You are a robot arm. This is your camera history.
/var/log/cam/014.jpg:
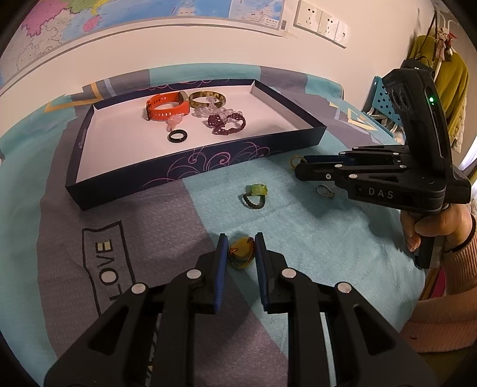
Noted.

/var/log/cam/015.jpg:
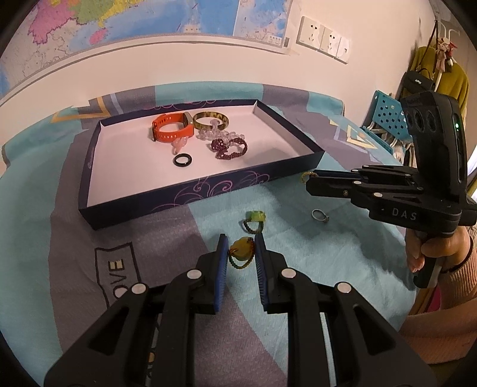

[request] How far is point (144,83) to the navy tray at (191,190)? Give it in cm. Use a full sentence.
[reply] The 3D distance between point (144,83) and the navy tray at (191,190) comes to 29.0 cm.
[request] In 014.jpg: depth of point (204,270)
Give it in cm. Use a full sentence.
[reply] The depth of point (204,270) is 8.5 cm.
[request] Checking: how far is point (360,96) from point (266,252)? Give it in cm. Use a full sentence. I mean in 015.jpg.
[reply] Between point (360,96) and point (266,252), the distance is 85.3 cm.
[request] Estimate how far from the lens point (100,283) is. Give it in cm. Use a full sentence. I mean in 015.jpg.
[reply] Judging by eye, point (100,283) is 10.3 cm from the camera.
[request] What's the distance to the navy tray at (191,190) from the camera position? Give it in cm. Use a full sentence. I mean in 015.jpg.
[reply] Along the camera's viewing axis, the navy tray at (191,190) is 16.5 cm out.
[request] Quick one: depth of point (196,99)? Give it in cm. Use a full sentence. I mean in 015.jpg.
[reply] The range from the camera to point (196,99) is 34.6 cm.
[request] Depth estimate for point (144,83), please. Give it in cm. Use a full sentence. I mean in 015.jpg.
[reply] The camera sees point (144,83) at a depth of 28.5 cm.
